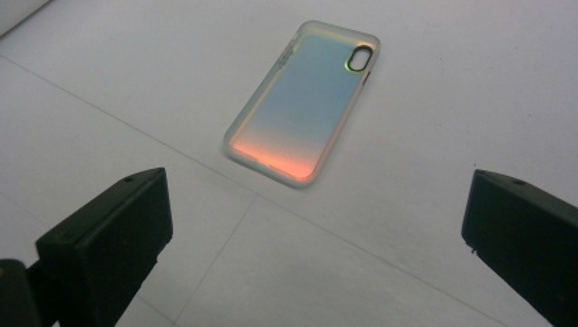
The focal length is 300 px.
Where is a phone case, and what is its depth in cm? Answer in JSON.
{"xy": [307, 102], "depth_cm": 23.8}
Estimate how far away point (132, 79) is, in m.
0.265
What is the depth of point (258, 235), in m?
0.194
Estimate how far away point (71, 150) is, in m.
0.236
